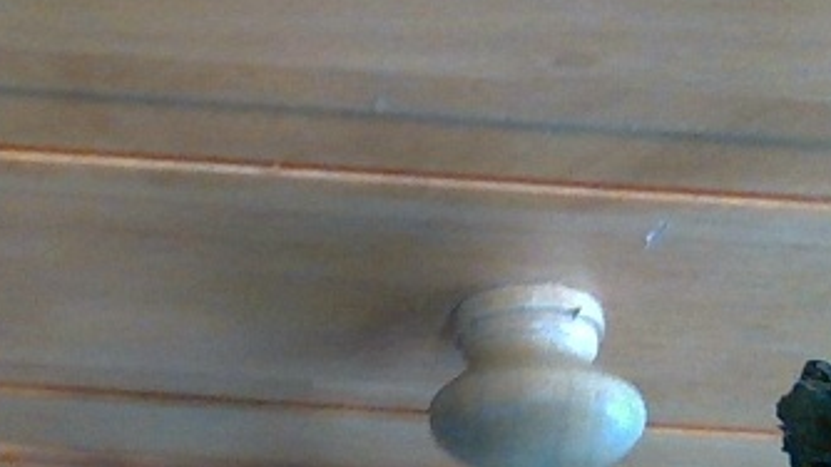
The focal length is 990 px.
Query: What planar nudge makes the fingers point straight at the drawer located at (113,229) (metres)? Number only. Use signs: + is left and up.
Result: (+0.027, +0.009)
Query: Left or right: where is the round knob located at (538,383) relative to the jaws?
Result: right
Query: how far forward along the approach axis is the round knob located at (538,383) relative to the finger tips
In metres, please. Number only.
Result: 0.008
Query: Teleop check — nudging the hand 0.028m forward, would it still be short of the drawer located at (113,229)? Write 1 for yes and 0 for no.
Result: 0
